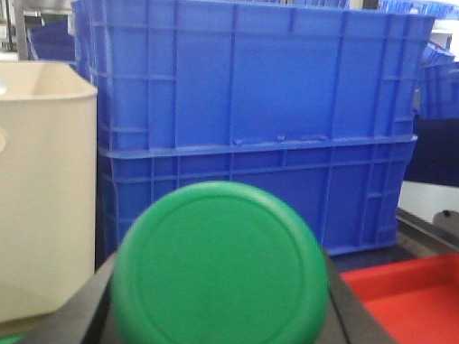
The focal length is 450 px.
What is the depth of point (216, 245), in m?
0.077
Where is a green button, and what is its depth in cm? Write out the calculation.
Pixel: (220, 286)
Edges: (113, 301), (327, 277)
Apparent span = √((327 − 113)² + (301 − 277)²) = 215 px
Real span ≈ 3.6 cm
Depth = focal length × real span ÷ apparent span = 450 × 3.6 ÷ 215 = 7.5 cm
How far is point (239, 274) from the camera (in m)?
0.074
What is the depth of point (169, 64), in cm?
45.3
